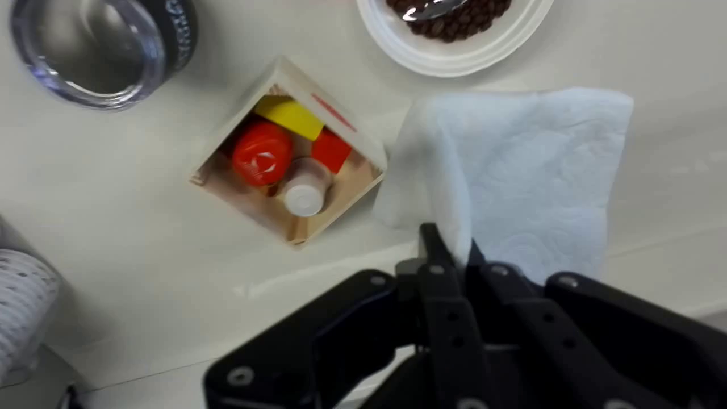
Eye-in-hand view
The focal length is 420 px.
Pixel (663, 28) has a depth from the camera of 39.0 centimetres.
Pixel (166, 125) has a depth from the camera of 40.1 centimetres.
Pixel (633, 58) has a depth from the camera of 40.5 centimetres.
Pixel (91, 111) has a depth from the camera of 38.6 centimetres.
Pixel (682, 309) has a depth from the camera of 65.3 centimetres.
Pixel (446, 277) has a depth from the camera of 12.3 centimetres.
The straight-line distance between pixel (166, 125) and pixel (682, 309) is 77.0 centimetres.
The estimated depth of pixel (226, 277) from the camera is 52.2 centimetres.
